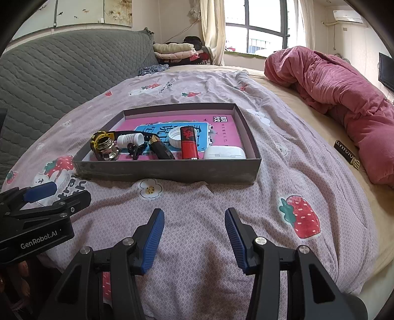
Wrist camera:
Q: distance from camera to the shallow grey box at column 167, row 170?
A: Its depth is about 7.6 in.
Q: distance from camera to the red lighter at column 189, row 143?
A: Its depth is about 8.8 in.
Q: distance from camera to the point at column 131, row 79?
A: Its depth is about 33.7 in.
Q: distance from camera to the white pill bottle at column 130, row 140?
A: Its depth is about 9.7 in.
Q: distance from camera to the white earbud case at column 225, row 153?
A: Its depth is about 8.0 in.
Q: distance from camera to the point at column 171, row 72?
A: Its depth is about 35.7 in.
